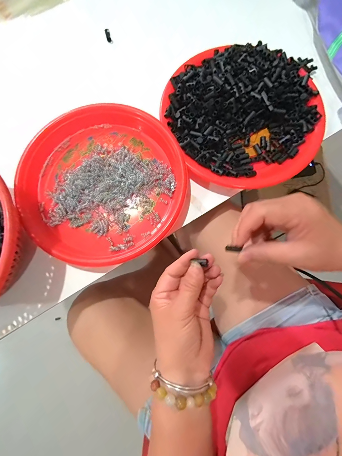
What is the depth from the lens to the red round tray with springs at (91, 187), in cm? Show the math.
Opposite edges: (14, 187), (190, 187)
True span across the line of sight ≈ 27.6 cm
Apparent span = 190 − 14 = 176 px
Focal length ≈ 210 px
Distance = focal length × true span / apparent span = 210 × 27.6 / 176 = 32.9 cm
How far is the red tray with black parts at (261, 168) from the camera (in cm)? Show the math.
Opposite edges: (159, 120), (325, 120)
True span across the line of sight ≈ 26.7 cm
Apparent span = 325 − 159 = 166 px
Distance = focal length × true span / apparent span = 210 × 26.7 / 166 = 33.8 cm
